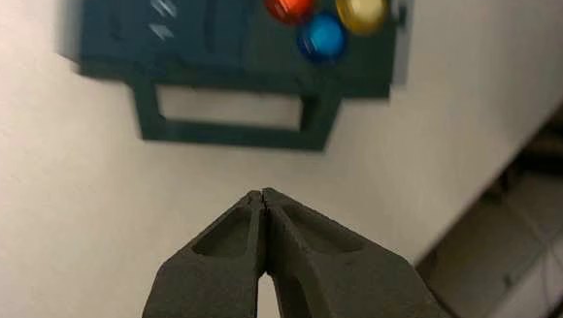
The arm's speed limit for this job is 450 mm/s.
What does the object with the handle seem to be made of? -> It seems to be made of plastic.
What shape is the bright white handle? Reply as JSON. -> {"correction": "The handle is dark green, not bright white", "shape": "roughly a rectangular loop"}
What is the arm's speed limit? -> The arm's speed limit is 450 mm/s.
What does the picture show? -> A dark gripper points toward a dark green-blue object with a handle and red, blue and yellow round parts, on a pale surface.
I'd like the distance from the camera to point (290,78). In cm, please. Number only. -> 26.4
